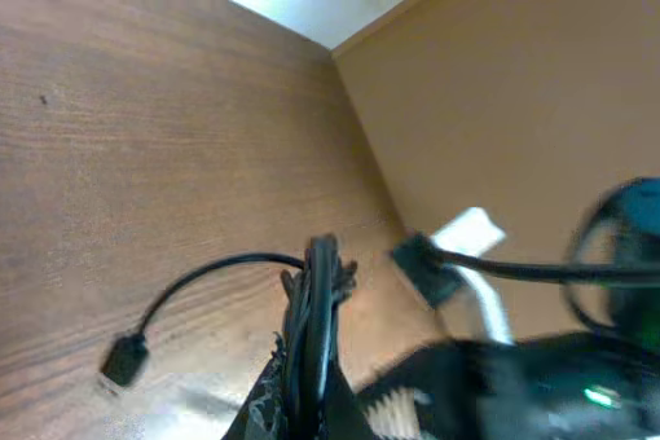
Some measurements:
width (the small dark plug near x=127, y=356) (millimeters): 25
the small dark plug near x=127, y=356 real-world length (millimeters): 38
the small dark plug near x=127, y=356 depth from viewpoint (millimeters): 308
